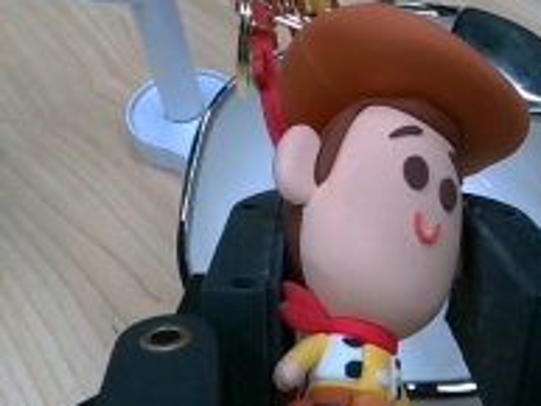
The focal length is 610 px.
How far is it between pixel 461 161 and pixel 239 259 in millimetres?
40

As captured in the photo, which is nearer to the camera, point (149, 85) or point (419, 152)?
point (419, 152)

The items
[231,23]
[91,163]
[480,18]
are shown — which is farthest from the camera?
[231,23]

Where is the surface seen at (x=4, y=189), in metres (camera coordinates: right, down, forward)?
(-0.130, -0.007, 0.313)

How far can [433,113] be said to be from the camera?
0.09m

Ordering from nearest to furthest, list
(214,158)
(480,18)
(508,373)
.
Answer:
(508,373)
(480,18)
(214,158)

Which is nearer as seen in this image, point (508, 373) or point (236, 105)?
point (508, 373)

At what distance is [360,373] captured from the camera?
0.245ft

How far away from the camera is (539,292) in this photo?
6.8 centimetres

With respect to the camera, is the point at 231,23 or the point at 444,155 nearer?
the point at 444,155

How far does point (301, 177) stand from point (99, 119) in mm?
267

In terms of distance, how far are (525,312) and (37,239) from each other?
25.9 cm

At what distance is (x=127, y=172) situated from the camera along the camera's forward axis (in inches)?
12.14

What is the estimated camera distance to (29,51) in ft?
1.25

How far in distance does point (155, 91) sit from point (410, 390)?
0.770 ft

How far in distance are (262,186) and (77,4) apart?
0.26 m

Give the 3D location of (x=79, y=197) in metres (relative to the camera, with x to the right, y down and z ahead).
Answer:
(-0.091, -0.002, 0.302)

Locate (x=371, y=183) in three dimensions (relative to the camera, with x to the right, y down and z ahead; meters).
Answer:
(0.014, -0.003, 0.084)

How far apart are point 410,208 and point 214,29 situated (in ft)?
1.03

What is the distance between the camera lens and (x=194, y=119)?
0.999ft

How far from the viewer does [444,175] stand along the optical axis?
0.285 feet

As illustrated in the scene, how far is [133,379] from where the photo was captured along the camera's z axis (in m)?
0.06

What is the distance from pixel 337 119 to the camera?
93 millimetres
